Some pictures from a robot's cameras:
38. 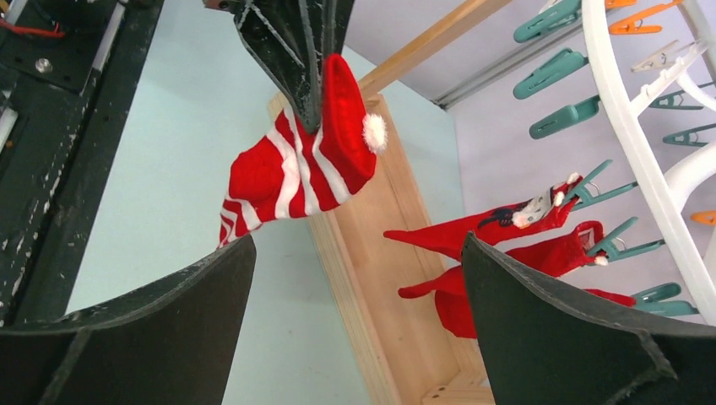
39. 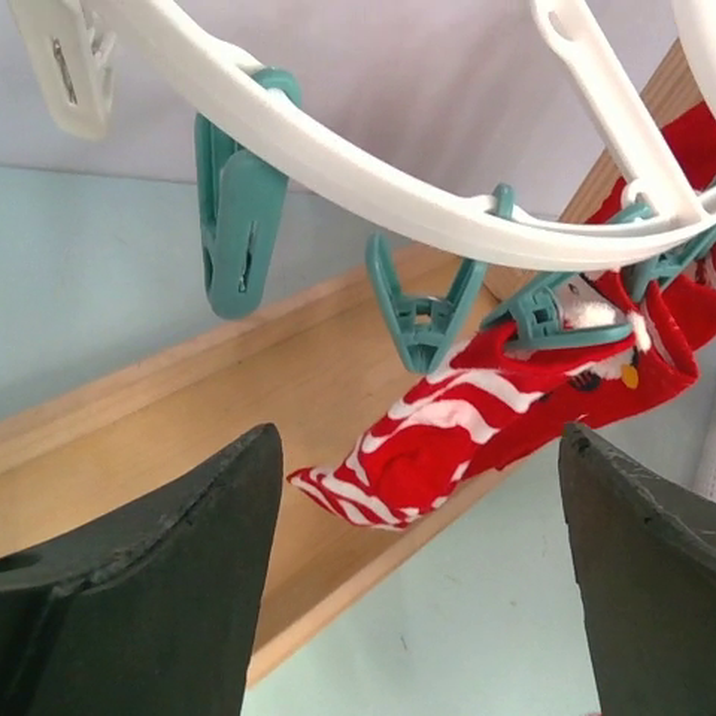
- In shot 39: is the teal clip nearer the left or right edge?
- left
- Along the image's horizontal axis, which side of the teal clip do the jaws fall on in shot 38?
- left
